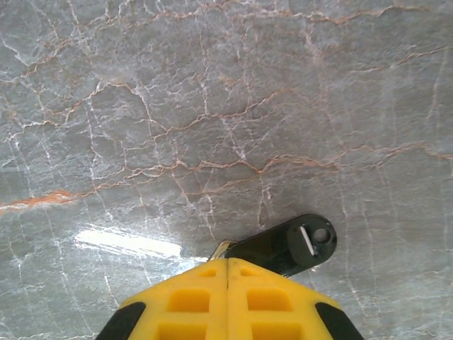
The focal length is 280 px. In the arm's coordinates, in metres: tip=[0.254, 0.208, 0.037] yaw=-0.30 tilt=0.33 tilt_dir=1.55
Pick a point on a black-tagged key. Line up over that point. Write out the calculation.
Black-tagged key: pixel (290, 244)
Going straight down, the gripper lands at: (235, 246)
Error right in the image ≈ 0.022 m
Error up in the image ≈ 0.002 m
Image right, in the arm's axes = (cos(yaw), sin(yaw)) = (cos(-0.30), sin(-0.30)) = (0.955, -0.296)
Image up, in the arm's axes = (-sin(yaw), cos(yaw)) = (0.296, 0.955)
Move = error right × image right + error up × image up = 0.022 × (0.955, -0.296) + 0.002 × (0.296, 0.955) = (0.022, -0.005) m
Goal = tip + move = (0.254, 0.208) + (0.022, -0.005) = (0.276, 0.203) m
Length of the move = √(0.022² + (-0.005)²) = 0.023 m
Lined up already (within 0.02 m)? 0.023 ≥ 0.02, so no
